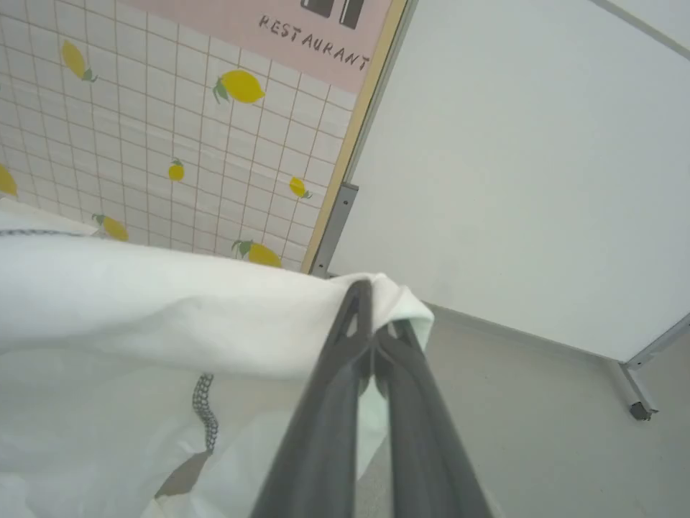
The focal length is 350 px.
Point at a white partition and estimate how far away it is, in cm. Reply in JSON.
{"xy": [545, 179], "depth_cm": 84.3}
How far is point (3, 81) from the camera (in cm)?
60.0
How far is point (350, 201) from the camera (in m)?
0.885
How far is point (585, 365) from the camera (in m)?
1.266
